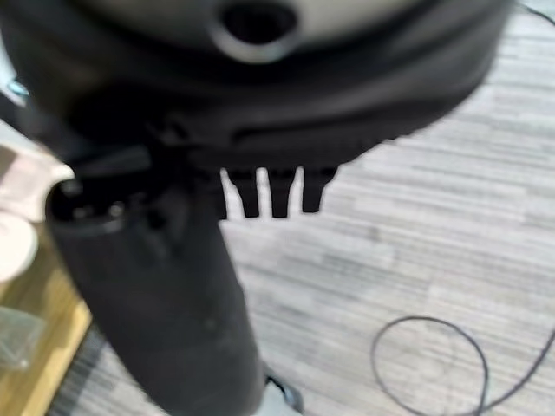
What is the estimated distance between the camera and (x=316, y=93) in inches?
2.01

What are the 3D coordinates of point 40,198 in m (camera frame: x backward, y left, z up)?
(-0.342, 0.308, 0.024)

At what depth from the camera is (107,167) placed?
61 mm

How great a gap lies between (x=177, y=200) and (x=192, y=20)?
0.037 metres

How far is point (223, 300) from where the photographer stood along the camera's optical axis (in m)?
0.082

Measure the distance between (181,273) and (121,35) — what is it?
0.051 meters

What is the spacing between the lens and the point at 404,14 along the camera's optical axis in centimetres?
4.3

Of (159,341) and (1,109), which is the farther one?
(1,109)

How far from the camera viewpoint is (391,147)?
1.960ft

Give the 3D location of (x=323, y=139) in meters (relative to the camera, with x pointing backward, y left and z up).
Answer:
(-0.063, -0.011, 0.018)

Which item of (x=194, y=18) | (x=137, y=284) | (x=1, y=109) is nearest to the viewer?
(x=194, y=18)

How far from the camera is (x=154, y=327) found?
7.0cm

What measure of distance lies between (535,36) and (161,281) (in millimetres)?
1009

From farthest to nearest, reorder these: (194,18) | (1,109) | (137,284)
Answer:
1. (1,109)
2. (137,284)
3. (194,18)

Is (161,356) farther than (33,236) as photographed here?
No

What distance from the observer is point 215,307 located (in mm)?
79

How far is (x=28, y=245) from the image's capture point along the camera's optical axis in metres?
0.325

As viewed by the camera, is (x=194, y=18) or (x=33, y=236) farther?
(x=33, y=236)

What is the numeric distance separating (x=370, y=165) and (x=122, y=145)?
59.4 cm

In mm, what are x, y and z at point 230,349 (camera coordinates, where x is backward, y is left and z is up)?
(-86, 15, -44)

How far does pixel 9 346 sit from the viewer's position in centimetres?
44.8

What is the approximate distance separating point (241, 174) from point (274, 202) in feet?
0.116
